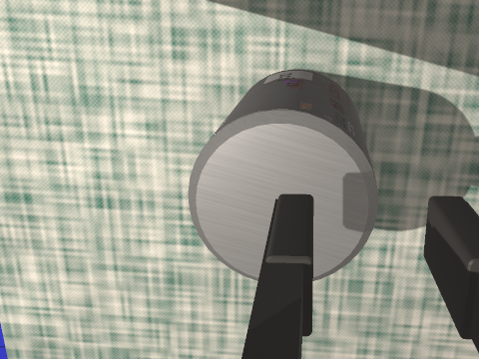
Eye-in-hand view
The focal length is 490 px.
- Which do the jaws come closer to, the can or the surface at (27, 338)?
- The can
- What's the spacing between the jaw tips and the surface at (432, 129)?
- 0.151 m
